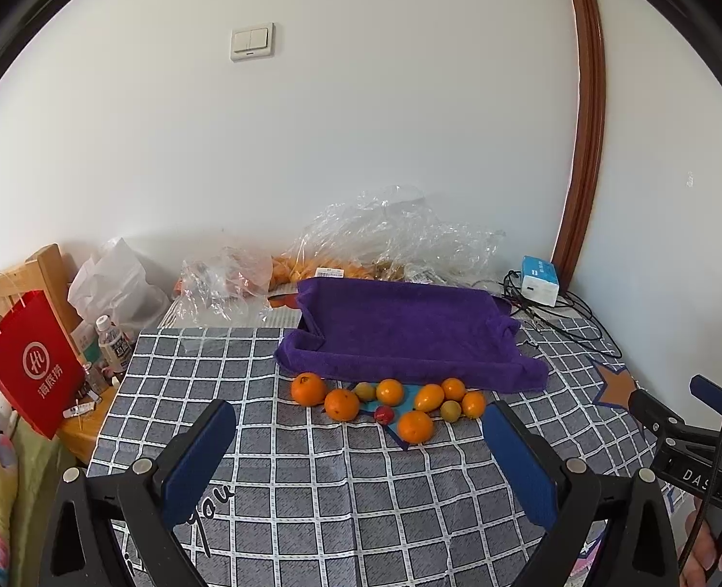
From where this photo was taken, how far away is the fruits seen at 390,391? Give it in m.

~0.34 m

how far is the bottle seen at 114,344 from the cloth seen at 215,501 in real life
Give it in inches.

~15 in

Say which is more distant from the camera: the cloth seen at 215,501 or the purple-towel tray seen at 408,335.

the purple-towel tray

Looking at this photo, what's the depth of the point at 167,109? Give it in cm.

~46 cm

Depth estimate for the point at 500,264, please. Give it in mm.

~718 mm

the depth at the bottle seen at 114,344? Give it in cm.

~41 cm

